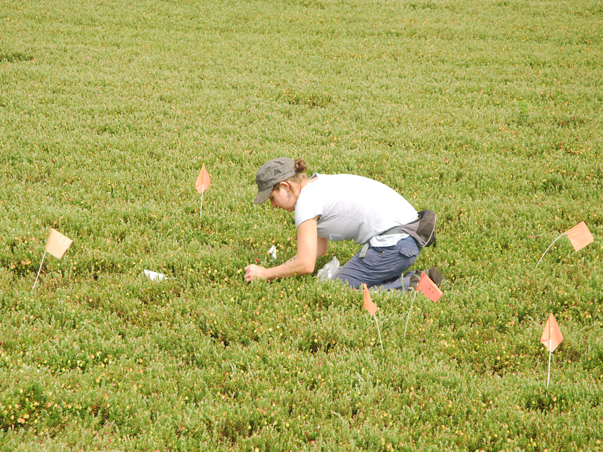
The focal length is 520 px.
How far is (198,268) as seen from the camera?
6.37 meters

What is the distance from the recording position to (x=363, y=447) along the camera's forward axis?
416 centimetres

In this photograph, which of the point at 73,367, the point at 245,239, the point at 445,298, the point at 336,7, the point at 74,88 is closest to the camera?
the point at 73,367

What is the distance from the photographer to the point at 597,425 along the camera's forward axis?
13.5ft

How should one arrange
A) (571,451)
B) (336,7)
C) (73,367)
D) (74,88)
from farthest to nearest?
(336,7) > (74,88) > (73,367) > (571,451)

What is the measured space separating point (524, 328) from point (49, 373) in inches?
184

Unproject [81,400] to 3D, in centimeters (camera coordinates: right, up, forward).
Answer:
(-185, -146, 433)

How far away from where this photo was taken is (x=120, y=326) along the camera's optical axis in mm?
5414

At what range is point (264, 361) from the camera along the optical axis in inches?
198

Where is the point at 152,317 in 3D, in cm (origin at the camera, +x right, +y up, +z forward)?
(-161, -100, 559)

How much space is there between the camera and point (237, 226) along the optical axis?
24.4 ft

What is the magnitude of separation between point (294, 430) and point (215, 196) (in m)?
4.68

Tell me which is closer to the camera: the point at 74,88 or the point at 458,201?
the point at 458,201

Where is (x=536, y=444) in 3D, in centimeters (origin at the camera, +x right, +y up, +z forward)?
(186, -173, 407)

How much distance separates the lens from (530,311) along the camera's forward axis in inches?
227

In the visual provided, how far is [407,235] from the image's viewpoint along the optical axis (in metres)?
5.97

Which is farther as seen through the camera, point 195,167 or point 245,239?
point 195,167

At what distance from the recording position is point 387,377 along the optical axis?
4.80m

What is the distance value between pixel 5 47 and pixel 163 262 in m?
12.6

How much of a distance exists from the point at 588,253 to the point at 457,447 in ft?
12.9

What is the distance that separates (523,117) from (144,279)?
30.0 feet

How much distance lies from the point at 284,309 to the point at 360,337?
0.92 m

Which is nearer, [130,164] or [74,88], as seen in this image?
[130,164]
